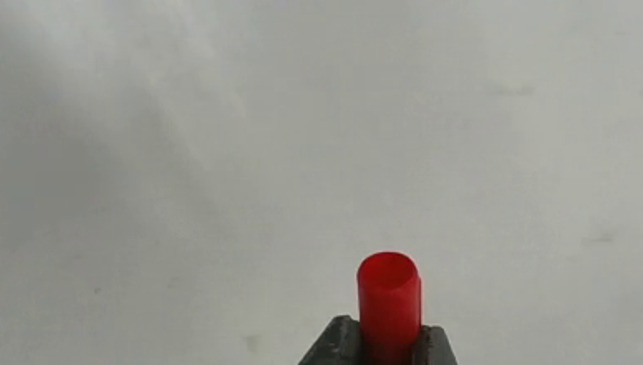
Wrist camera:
Operator: Camera-to-pixel <277, 312> range?
[a] 281 millimeters
[b] 137 millimeters
[c] 578 millimeters
Robot: [a]
Operator: As seen in the photo, which lies farther from the camera: pixel <101, 88> or pixel <529, 312>?
[a] pixel <101, 88>
[b] pixel <529, 312>
Robot: [b]
Operator: which of pixel <113, 302> and pixel <536, 271> does the camera see from farther away
[a] pixel <536, 271>
[b] pixel <113, 302>
Robot: [a]
